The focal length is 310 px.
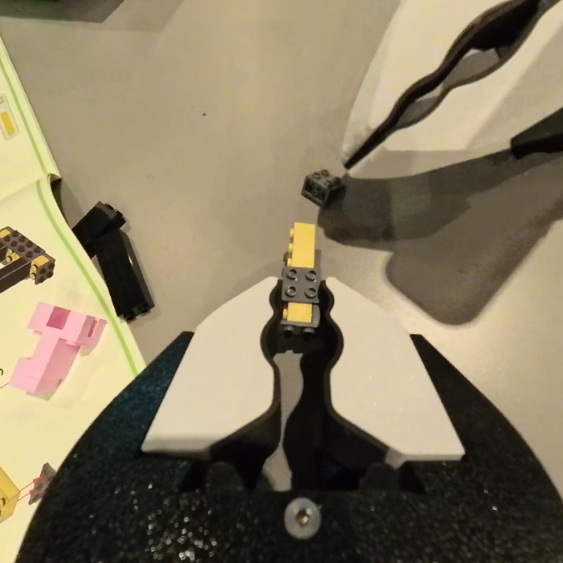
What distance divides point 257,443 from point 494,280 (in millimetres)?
131

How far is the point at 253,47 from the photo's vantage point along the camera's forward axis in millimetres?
224

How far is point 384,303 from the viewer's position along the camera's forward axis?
0.143 m

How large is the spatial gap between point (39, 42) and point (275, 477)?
13.70 inches

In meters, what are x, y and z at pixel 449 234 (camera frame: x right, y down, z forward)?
(0.084, -0.022, 0.151)

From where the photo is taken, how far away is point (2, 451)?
0.476 ft

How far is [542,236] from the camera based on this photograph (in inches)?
5.61

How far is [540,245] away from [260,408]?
153 millimetres

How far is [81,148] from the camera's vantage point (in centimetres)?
21.3

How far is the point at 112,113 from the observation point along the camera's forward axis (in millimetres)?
221

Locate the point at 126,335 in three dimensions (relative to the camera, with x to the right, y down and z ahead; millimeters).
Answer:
(-77, 28, 157)

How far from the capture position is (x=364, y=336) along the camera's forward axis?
9.2 centimetres

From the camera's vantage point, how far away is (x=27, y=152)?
8.44 inches

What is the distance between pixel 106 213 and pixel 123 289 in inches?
1.94

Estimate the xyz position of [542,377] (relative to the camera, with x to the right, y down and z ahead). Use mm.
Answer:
(109, 41, 120)

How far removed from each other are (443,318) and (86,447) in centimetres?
13.6

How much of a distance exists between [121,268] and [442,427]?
158 millimetres

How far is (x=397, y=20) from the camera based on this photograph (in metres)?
0.108
